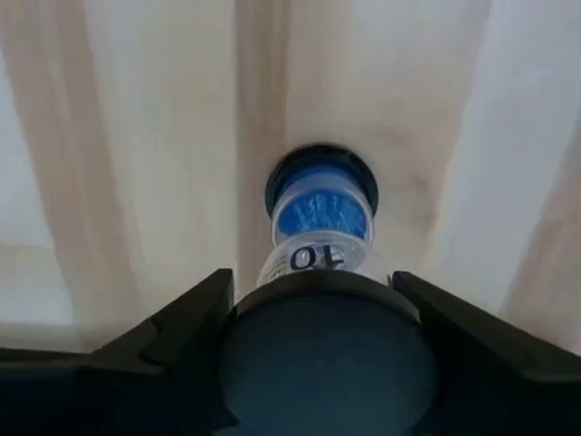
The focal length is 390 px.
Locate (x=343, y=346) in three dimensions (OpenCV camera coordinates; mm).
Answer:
(9, 23, 70)

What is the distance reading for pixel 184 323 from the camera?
0.236 feet

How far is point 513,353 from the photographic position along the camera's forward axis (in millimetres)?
64

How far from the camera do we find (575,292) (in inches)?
7.49

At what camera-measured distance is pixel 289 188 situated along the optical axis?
14.4cm

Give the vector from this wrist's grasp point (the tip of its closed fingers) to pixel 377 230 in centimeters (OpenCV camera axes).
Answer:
(3.2, -1.4, 6.8)

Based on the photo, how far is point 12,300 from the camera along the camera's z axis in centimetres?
20.3

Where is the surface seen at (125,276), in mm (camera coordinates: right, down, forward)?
(-82, 29, 193)

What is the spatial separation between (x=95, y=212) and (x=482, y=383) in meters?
0.17

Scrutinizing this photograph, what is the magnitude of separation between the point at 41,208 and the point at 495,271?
212 millimetres

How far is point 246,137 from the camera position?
159mm

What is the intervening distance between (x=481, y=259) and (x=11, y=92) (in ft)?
0.70

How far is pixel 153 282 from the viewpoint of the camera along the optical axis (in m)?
0.20

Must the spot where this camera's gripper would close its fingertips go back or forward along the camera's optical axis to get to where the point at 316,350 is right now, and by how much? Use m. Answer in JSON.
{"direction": "back", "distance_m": 0.039}

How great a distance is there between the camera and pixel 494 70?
0.14 meters

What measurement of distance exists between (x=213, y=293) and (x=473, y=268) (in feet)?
0.46

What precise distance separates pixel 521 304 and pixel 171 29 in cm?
19.8

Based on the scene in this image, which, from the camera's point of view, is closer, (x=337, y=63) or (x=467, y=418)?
(x=467, y=418)

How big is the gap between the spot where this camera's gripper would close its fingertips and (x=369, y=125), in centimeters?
7.6

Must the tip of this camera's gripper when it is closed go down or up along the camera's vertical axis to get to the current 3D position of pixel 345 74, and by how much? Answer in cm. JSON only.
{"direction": "up", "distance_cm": 7.2}

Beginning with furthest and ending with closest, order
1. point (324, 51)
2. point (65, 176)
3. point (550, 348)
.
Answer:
point (65, 176) → point (324, 51) → point (550, 348)

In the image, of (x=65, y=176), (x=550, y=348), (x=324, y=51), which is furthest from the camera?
(x=65, y=176)

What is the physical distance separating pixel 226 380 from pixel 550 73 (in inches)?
5.99

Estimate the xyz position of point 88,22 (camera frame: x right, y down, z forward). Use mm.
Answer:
(-73, -71, 140)

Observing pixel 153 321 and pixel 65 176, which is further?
pixel 65 176

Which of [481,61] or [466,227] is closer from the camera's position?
[481,61]

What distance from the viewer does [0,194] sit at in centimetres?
17.3
